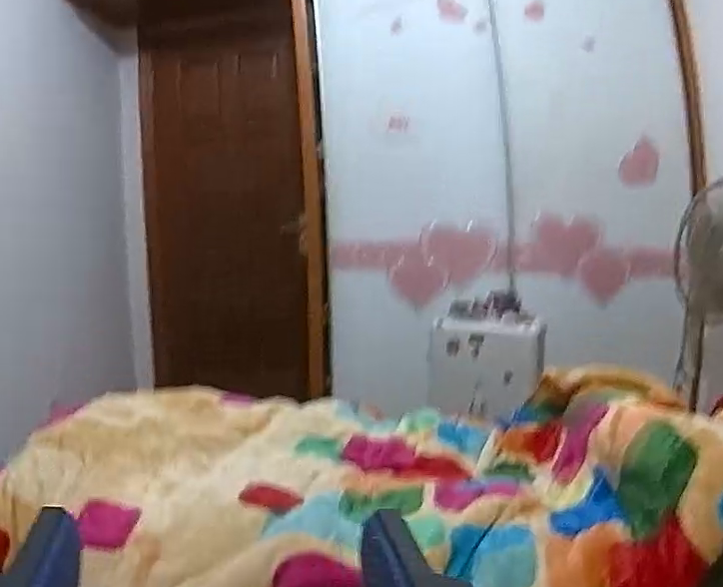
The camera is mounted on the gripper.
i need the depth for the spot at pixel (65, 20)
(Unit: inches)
approximately 90.5in
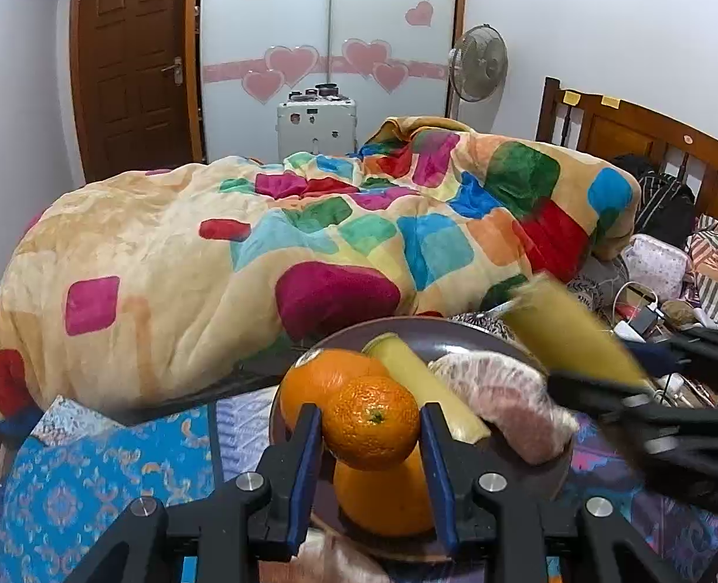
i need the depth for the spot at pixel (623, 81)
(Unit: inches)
approximately 37.1in
